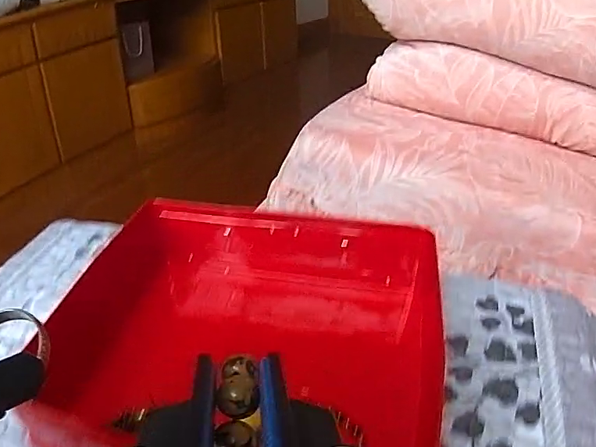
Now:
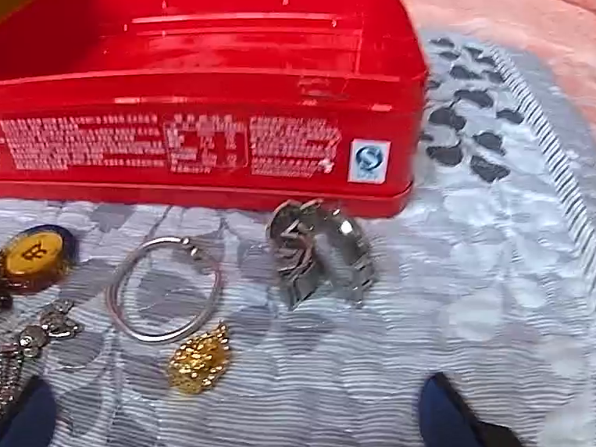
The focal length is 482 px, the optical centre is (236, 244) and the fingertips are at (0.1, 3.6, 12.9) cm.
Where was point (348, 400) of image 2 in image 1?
out of view
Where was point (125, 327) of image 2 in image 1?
out of view
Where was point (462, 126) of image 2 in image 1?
[480, 434]
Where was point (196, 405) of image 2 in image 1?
out of view
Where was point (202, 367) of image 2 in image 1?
out of view
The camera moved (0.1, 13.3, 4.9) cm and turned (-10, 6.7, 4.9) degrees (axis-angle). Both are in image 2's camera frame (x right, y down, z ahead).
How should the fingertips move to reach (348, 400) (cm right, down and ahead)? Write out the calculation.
In image 1: out of view, so can't triangulate
Estimated depth ~ 14.9 cm
Right of the camera ~ 3.7 cm
Down from the camera ~ 5.1 cm
Offset = (right, down, depth) - fingertips = (3.7, 5.1, 14.9) - (0.1, 3.6, 12.9) = (3.6, 1.5, 2.0) cm
Would the fingertips close on that exact spot? no
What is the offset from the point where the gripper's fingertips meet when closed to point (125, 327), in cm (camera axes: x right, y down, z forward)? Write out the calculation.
In image 1: out of view, so can't triangulate
Estimated depth ~ 17.6 cm
Right of the camera ~ -4.2 cm
Down from the camera ~ 3.1 cm
Offset = (right, down, depth) - fingertips = (-4.2, 3.1, 17.6) - (0.1, 3.6, 12.9) = (-4.3, -0.5, 4.7) cm
Would the fingertips close on that exact spot? no
